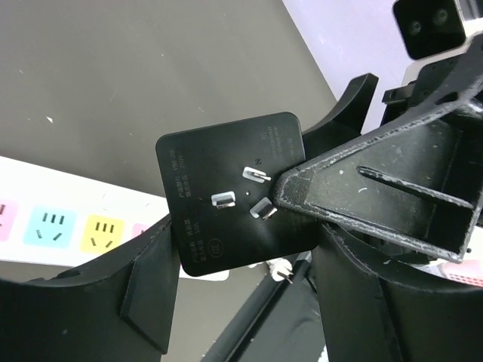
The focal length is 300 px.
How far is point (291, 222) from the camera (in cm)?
12.4
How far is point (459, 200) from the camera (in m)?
0.118
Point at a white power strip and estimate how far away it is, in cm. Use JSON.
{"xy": [63, 219], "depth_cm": 25.0}
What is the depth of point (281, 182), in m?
0.114
